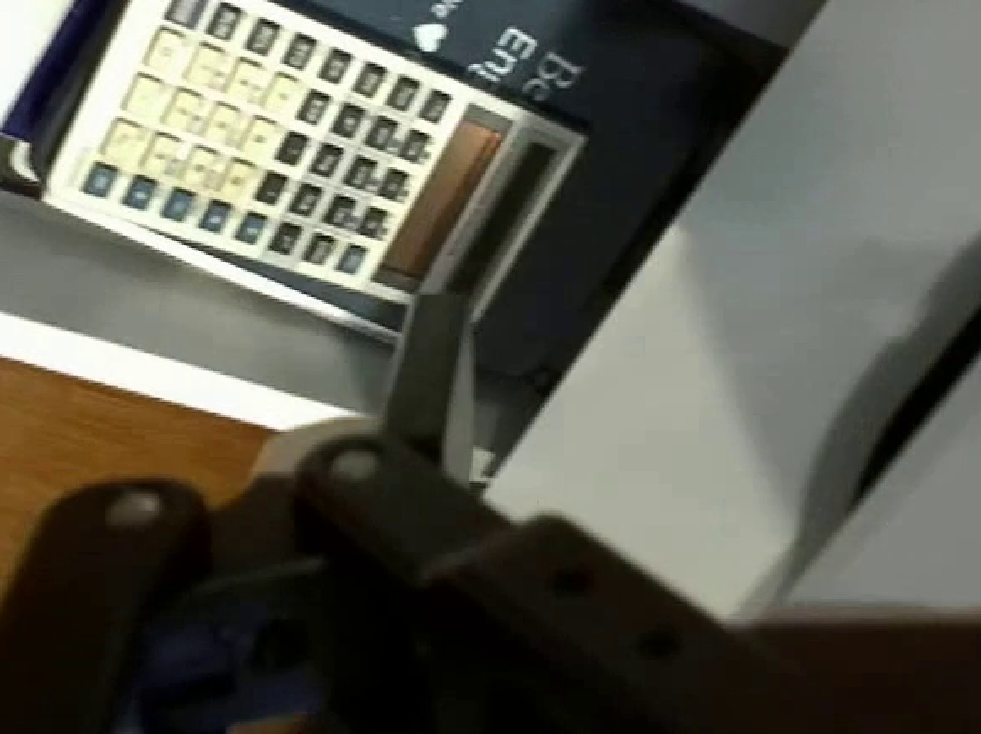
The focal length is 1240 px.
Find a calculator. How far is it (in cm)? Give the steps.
Pixel: (267, 139)
Endpoints: (92, 69), (516, 250)
Size in the image = √((516 - 92)² + (250 - 69)²) = 461 px
True size ≈ 13.4 cm
Distance = focal length × true size / size in the image = 1240 × 13.4 / 461 = 36.0 cm
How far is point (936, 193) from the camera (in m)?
0.259
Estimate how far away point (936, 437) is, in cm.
22.6
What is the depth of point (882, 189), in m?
0.272
